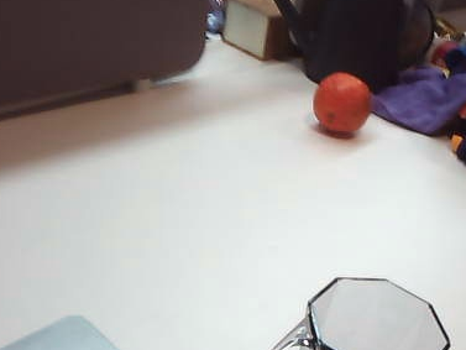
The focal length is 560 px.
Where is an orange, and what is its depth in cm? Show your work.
Position in the image: (343, 103)
Endpoints: (326, 134), (354, 77)
Apparent size = √((354 − 326)² + (134 − 77)²) = 64 px
Actual size ≈ 8.3 cm
Depth = focal length × actual size ÷ apparent size = 560 × 8.3 ÷ 64 = 72.6 cm
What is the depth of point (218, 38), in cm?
98.5
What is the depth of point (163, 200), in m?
0.56
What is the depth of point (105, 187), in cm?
55.8
